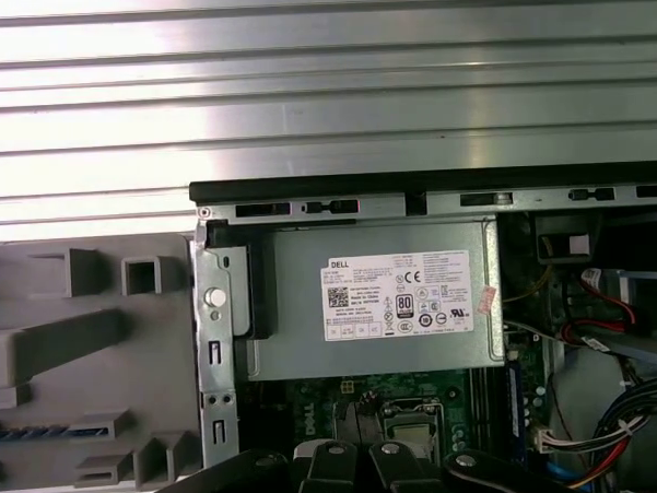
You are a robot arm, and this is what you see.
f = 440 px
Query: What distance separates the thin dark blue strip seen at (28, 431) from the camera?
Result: about 35.4 centimetres
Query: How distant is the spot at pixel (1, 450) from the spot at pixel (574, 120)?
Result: about 57.9 centimetres
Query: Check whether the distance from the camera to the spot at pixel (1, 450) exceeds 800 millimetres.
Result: no
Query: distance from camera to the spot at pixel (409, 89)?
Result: about 39.0 centimetres
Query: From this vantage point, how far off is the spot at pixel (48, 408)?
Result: about 36.4 centimetres
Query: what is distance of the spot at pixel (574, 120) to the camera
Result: about 39.3 centimetres
